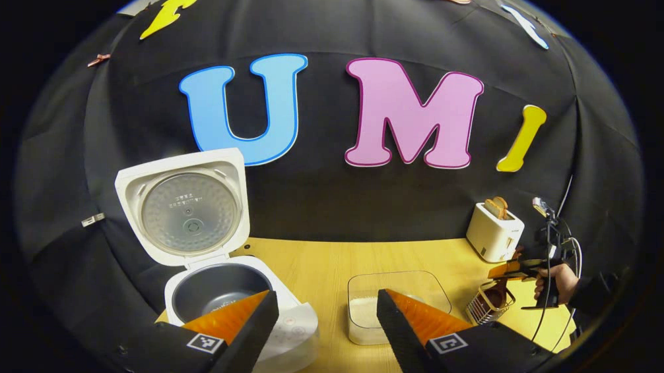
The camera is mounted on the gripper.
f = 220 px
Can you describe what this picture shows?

A gripper with orange-lined fingers reaches over a wooden table holding an open rice cooker, a clear container and a toaster, with big colourful letters on a black cloth behind.

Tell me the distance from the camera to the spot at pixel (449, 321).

~3.1 inches

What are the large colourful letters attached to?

The black cloth wall

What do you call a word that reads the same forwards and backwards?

A palindrome

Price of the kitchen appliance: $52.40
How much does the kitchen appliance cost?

The kitchen appliance costs $52.40.

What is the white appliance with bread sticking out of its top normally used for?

Toasting bread

